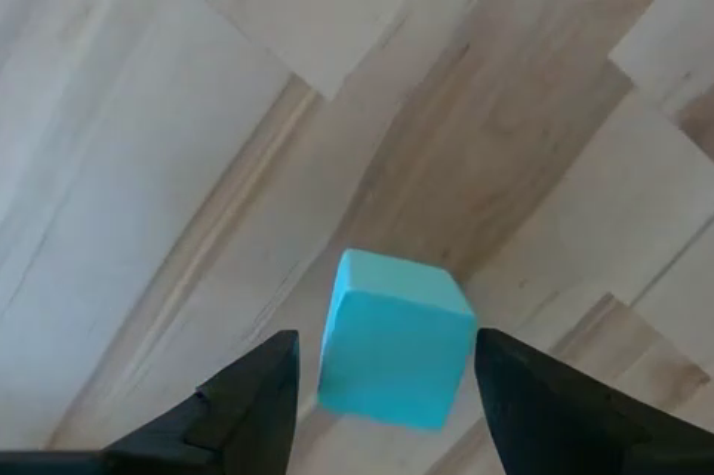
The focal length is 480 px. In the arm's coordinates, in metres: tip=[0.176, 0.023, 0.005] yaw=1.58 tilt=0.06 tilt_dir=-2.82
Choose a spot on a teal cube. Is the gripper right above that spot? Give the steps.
Teal cube: at (394, 341)
Spot straight below the gripper: (394, 353)
Offset right in the image: about -0.001 m
Offset up in the image: about 0.008 m
Image right, in the arm's axes = (cos(yaw), sin(yaw)) = (cos(1.58), sin(1.58)) = (-0.009, 1.000)
Image up, in the arm's axes = (-sin(yaw), cos(yaw)) = (-1.000, -0.009)
Move = offset right * image right + offset up * image up = -0.001 * (-0.009, 1.000) + 0.008 * (-1.000, -0.009) = (-0.008, -0.001) m
New position = tip + move = (0.176, 0.023) + (-0.008, -0.001) = (0.168, 0.022) m
Length of the move = sqrt((-0.008)^2 + (-0.001)^2) = 0.008 m
Lined up (within 0.02 m)? 0.008 < 0.02, so yes
